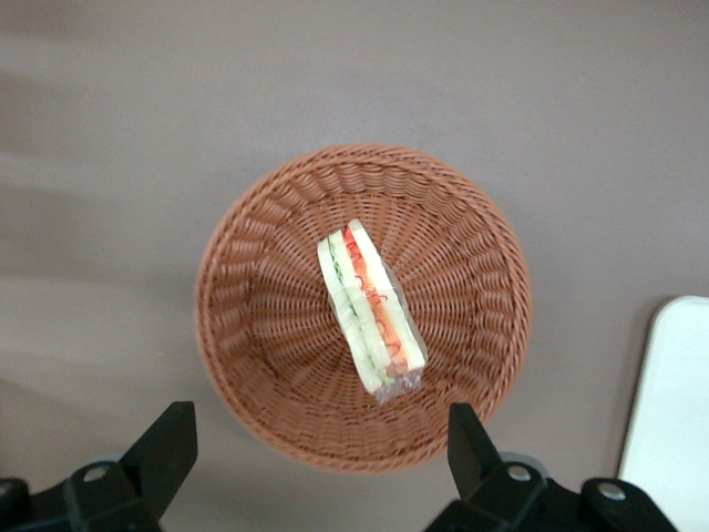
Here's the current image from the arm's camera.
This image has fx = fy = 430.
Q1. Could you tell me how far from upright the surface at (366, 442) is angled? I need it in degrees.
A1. ~33 deg

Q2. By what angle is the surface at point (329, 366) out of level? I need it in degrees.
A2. ~2 deg

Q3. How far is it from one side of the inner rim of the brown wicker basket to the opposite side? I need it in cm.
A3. ~27.3 cm

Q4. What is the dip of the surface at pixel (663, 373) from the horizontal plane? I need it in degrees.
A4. ~1 deg

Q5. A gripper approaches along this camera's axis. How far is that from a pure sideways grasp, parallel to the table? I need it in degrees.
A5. ~84 deg

